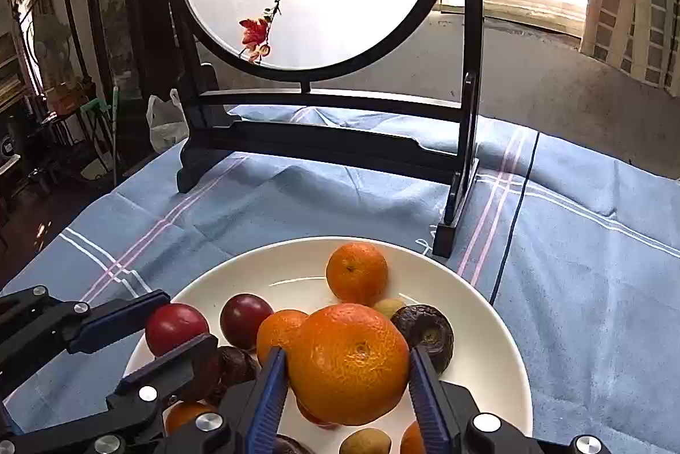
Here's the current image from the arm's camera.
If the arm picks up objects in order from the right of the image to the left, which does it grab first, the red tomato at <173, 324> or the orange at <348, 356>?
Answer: The orange.
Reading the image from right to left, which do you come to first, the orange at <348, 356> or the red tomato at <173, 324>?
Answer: The orange.
